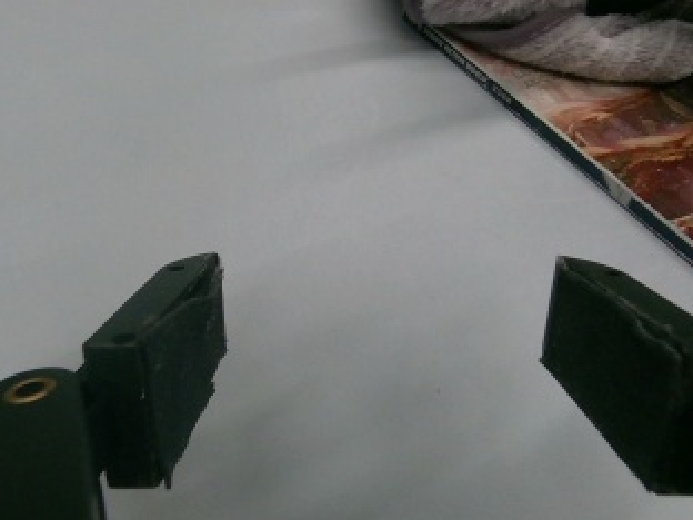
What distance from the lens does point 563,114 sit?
0.657 feet

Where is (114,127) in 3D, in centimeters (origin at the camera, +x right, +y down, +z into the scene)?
(-8.6, -4.9, 17.5)

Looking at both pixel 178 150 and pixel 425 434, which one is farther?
pixel 178 150

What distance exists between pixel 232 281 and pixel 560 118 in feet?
0.490

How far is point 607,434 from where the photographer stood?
0.264ft

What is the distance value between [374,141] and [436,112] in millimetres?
35

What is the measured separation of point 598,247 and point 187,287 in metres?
0.141

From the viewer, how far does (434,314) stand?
0.466 ft

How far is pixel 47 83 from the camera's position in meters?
0.187

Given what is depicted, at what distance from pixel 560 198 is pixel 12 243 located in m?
0.183

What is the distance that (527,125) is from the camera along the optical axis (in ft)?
0.669

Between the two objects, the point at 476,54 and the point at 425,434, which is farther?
the point at 476,54

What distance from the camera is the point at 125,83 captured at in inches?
7.57

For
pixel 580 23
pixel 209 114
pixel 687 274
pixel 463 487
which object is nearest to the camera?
pixel 463 487

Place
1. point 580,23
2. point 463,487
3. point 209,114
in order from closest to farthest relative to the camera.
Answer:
point 463,487, point 209,114, point 580,23

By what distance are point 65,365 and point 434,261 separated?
0.354 feet

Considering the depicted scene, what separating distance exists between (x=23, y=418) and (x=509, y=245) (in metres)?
0.142

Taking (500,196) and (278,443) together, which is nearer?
(278,443)

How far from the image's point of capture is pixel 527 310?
0.147m

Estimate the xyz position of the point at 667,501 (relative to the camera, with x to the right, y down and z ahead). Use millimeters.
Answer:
(73, 55, 111)

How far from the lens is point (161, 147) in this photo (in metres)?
0.172

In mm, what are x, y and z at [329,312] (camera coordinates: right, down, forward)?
(-5, 15, 139)

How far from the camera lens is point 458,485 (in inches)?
4.49
